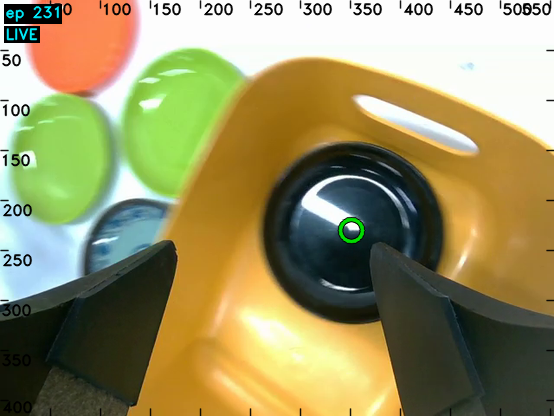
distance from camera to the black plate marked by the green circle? The estimated depth of the black plate marked by the green circle from the camera is 11.2 inches.
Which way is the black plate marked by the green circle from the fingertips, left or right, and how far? Measured left/right from the fingertips, the black plate marked by the green circle sits 2.4 inches right.
